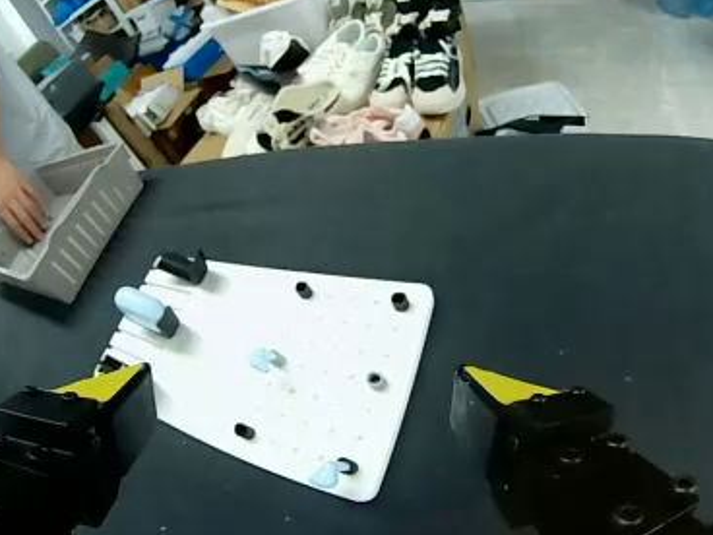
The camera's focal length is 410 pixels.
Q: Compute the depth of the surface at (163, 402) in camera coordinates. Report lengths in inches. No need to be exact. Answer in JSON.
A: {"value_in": 12}
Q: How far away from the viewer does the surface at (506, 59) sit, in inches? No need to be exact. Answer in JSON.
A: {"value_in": 70}
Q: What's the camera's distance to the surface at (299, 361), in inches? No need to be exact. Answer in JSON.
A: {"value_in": 12}
